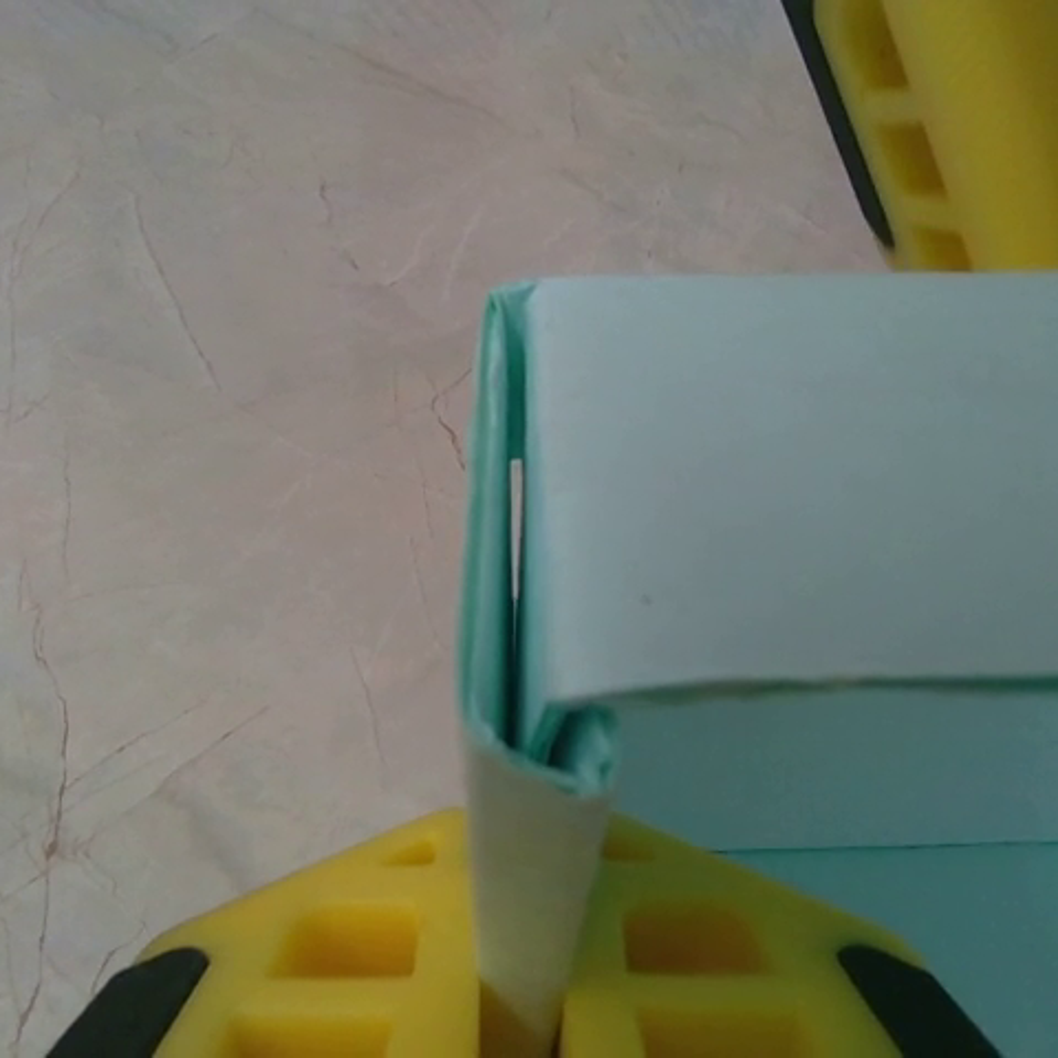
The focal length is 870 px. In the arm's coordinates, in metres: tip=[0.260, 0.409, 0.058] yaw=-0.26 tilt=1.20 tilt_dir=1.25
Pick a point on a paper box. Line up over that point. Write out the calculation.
Paper box: at (847, 463)
Going straight down, the gripper lands at: (519, 858)
Gap right in the picture ~ 0.011 m
Gap up in the picture ~ 0.001 m
Picture right, in the arm's axes = (cos(yaw), sin(yaw)) = (cos(-0.26), sin(-0.26)) = (0.966, -0.257)
Picture up, in the arm's axes = (-sin(yaw), cos(yaw)) = (0.257, 0.966)
Move = gap right * picture right + gap up * picture up = 0.011 * (0.966, -0.257) + 0.001 * (0.257, 0.966) = (0.011, -0.002) m
Goal = tip + move = (0.260, 0.409) + (0.011, -0.002) = (0.271, 0.407) m
Length of the move = sqrt(0.011**2 + (-0.002)**2) = 0.011 m
Lined up to begin with (within 0.02 m)? 0.011 < 0.02, so yes
